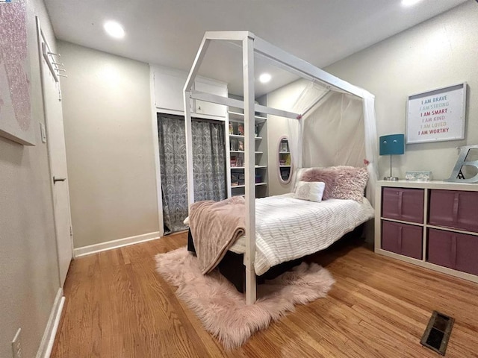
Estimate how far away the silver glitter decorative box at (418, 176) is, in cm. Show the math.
Opposite edges: (404, 175), (431, 175)
Actual size ~ 29.2 cm
Apparent size = 431 - 404 = 27 px
Focal length ~ 190 px
Depth = focal length * actual size / apparent size = 190 * 29.2 / 27 = 205.5 cm
